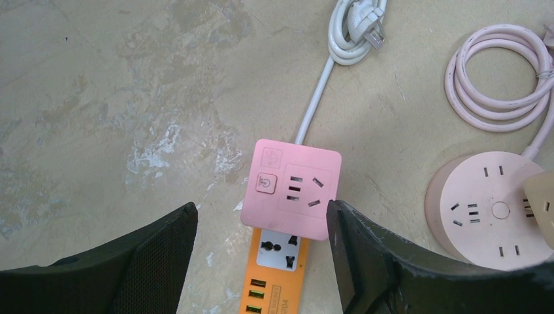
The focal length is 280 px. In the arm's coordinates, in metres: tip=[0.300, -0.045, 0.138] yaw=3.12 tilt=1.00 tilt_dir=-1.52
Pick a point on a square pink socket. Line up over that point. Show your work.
Square pink socket: at (294, 170)
Going straight down, the gripper lands at: (273, 205)
Gap right in the image ~ 0.014 m
Gap up in the image ~ 0.022 m
Image right, in the arm's axes = (cos(yaw), sin(yaw)) = (cos(3.12), sin(3.12)) = (-1.000, 0.022)
Image up, in the arm's axes = (-sin(yaw), cos(yaw)) = (-0.022, -1.000)
Move = gap right * image right + gap up * image up = 0.014 * (-1.000, 0.022) + 0.022 * (-0.022, -1.000) = (-0.014, -0.022) m
Goal = tip + move = (0.300, -0.045) + (-0.014, -0.022) = (0.286, -0.067) m
Length of the move = sqrt((-0.014)**2 + (-0.022)**2) = 0.026 m
Lined up already (within 0.02 m)? 0.026 >= 0.02, so no
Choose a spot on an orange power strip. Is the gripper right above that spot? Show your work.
Orange power strip: at (272, 290)
Going straight down, the gripper lands at: (273, 205)
Gap right in the image ~ -0.007 m
Gap up in the image ~ -0.071 m
Image right, in the arm's axes = (cos(yaw), sin(yaw)) = (cos(3.12), sin(3.12)) = (-1.000, 0.022)
Image up, in the arm's axes = (-sin(yaw), cos(yaw)) = (-0.022, -1.000)
Move = gap right * image right + gap up * image up = -0.007 * (-1.000, 0.022) + (-0.071) * (-0.022, -1.000) = (0.009, 0.071) m
Goal = tip + move = (0.300, -0.045) + (0.009, 0.071) = (0.309, 0.026) m
Length of the move = sqrt(0.009**2 + 0.071**2) = 0.072 m
Lined up (within 0.02 m)? 0.072 >= 0.02, so no
